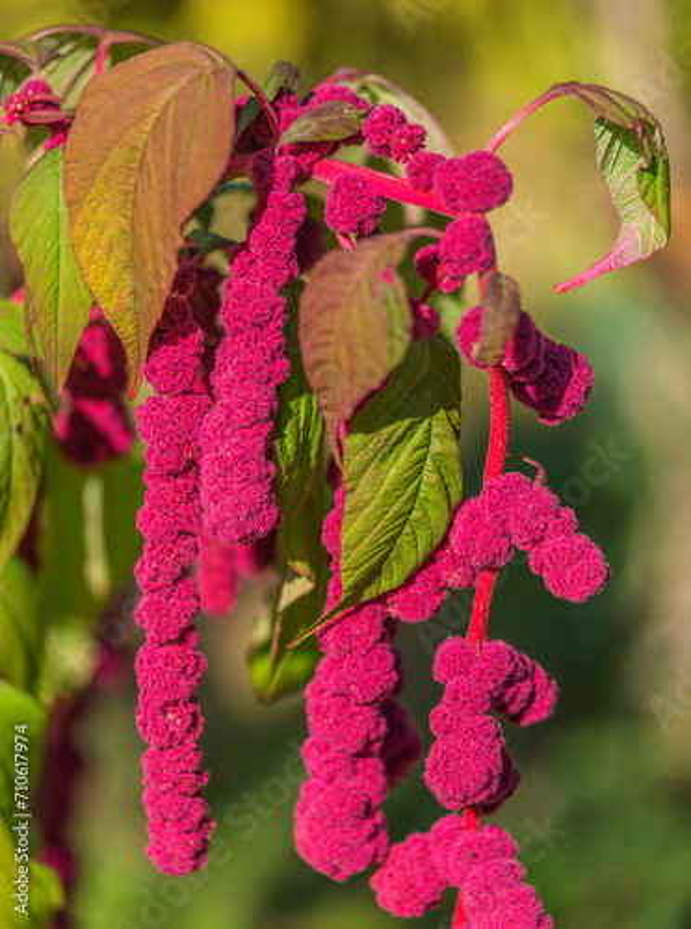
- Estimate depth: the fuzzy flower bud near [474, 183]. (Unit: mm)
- 483mm.
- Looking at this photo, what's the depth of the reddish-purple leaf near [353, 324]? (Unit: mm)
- 471mm.
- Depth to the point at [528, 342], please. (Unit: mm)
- 494mm.
